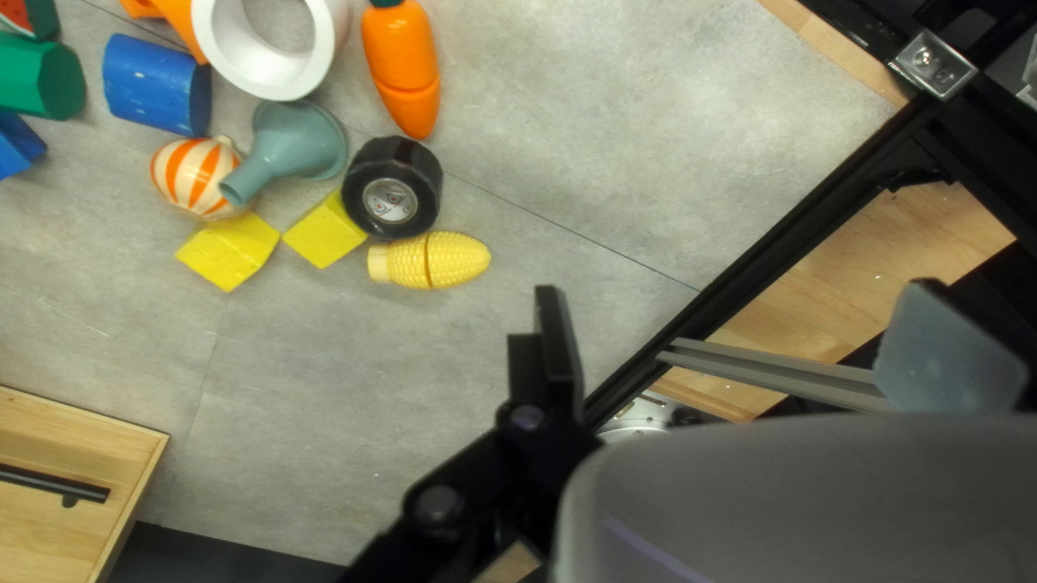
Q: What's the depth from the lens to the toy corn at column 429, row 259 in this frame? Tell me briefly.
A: Its depth is about 36.2 centimetres.
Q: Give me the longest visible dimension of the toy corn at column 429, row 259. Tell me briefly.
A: It measures roughly 7.9 centimetres.
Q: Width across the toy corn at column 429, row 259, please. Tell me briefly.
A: About 3.6 centimetres across.
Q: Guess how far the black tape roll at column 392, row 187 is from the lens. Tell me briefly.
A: Maybe 32.8 centimetres.
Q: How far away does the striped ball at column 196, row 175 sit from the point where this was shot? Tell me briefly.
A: Estimated at 30.9 centimetres.
